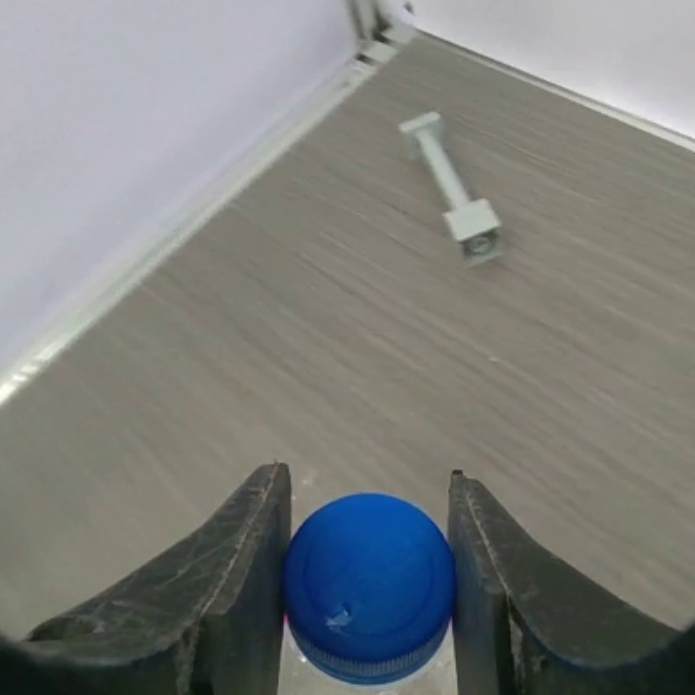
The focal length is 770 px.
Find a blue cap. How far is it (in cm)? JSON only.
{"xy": [367, 570], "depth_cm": 12.6}
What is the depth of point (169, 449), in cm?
53.5
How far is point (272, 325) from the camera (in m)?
0.570
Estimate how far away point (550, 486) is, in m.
0.463
